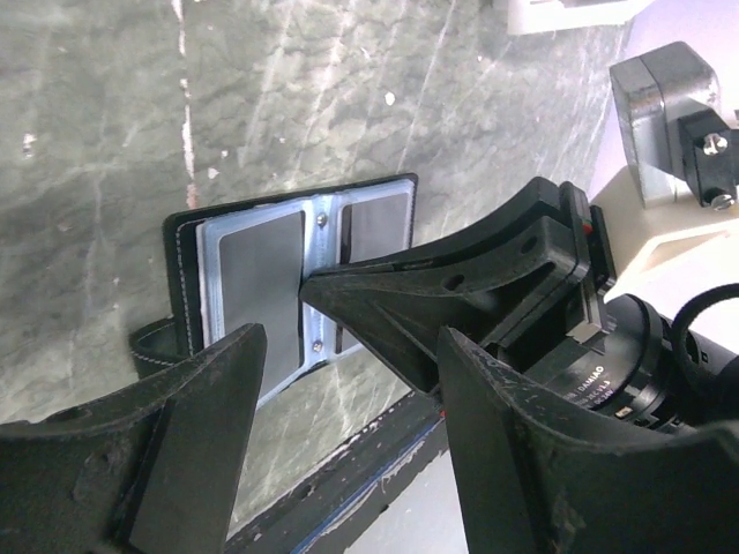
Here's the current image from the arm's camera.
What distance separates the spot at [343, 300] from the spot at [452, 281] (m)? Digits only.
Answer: 0.055
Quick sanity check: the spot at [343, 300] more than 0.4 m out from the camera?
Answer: no
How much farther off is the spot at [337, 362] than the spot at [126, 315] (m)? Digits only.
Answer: 0.115
